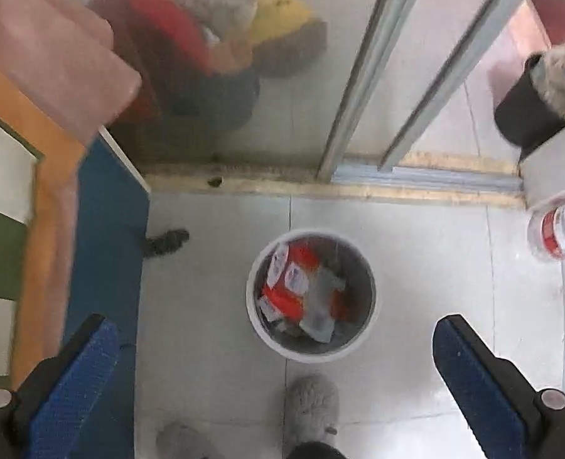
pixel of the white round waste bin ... column 311, row 347
